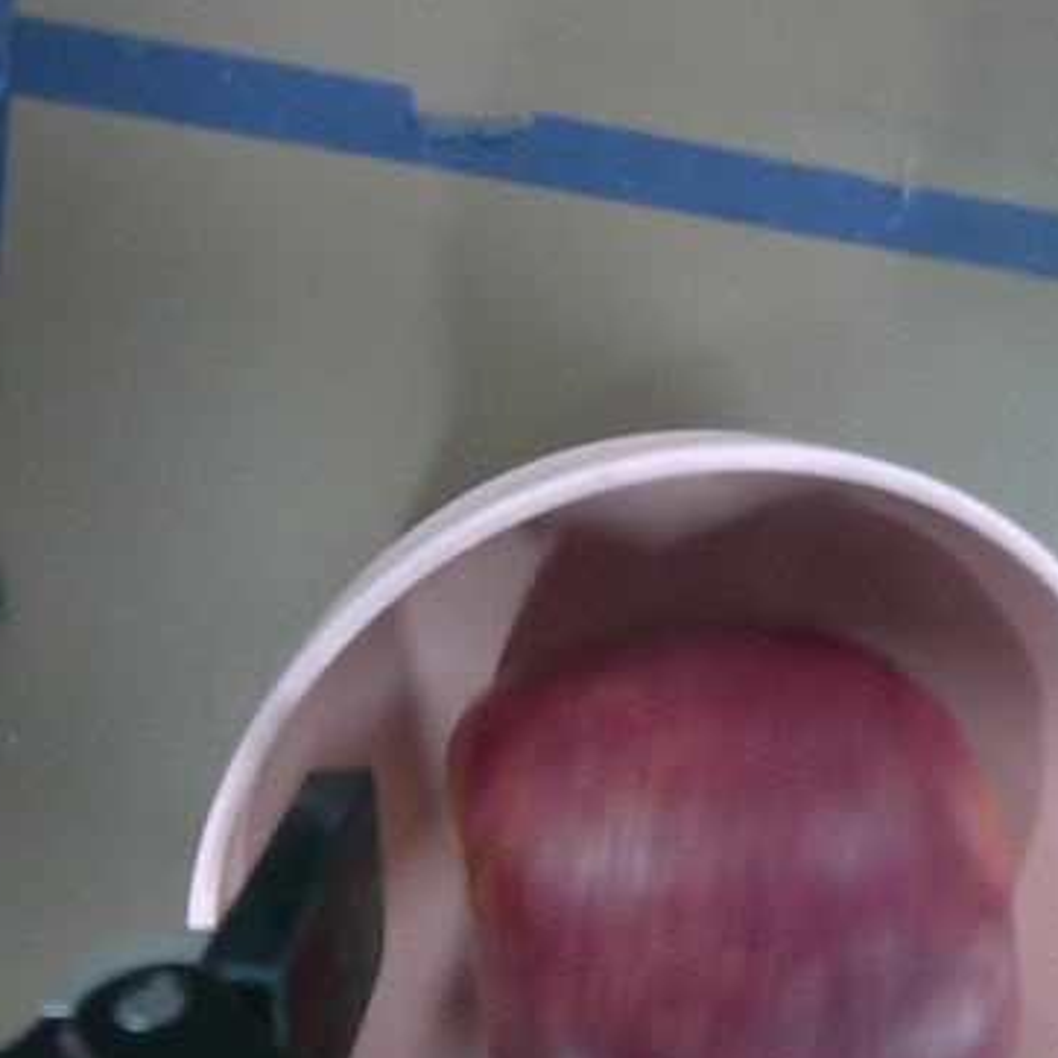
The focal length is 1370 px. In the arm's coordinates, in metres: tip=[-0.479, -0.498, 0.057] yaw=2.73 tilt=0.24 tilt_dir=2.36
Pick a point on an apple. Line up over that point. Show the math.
Apple: at (732, 843)
Going straight down, the gripper lands at: (773, 811)
Gap right in the picture ≈ -0.006 m
Gap up in the picture ≈ -0.001 m
Picture right, in the arm's axes = (cos(yaw), sin(yaw)) = (cos(2.73), sin(2.73)) = (-0.916, 0.400)
Picture up, in the arm's axes = (-sin(yaw), cos(yaw)) = (-0.400, -0.916)
Move = gap right * picture right + gap up * picture up = -0.006 * (-0.916, 0.400) + (-0.001) * (-0.400, -0.916) = (0.006, -0.001) m
New position = tip + move = (-0.479, -0.498) + (0.006, -0.001) = (-0.473, -0.499) m
Length of the move = sqrt(0.006^2 + (-0.001)^2) = 0.006 m
Lined up to begin with (within 0.02 m)? 0.006 < 0.02, so yes
